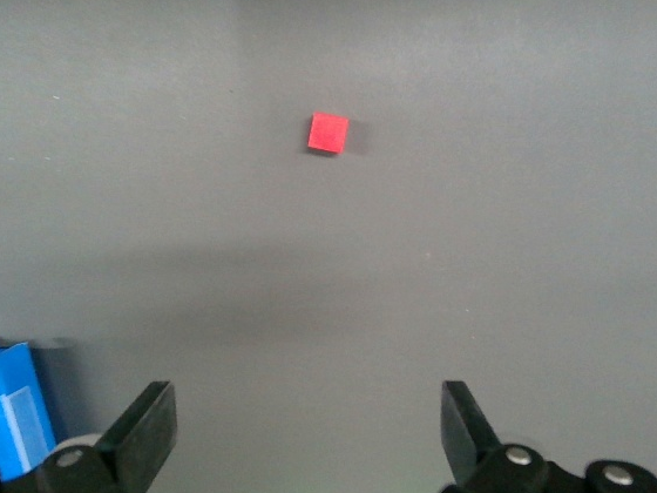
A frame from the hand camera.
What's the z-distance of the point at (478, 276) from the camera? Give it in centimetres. around 53.9 cm
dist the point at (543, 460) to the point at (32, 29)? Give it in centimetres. around 59.7 cm
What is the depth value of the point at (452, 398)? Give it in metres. around 0.135 m
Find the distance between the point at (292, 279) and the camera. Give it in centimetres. around 54.8 cm
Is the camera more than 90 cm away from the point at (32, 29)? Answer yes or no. no
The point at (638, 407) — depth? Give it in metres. around 0.580 m
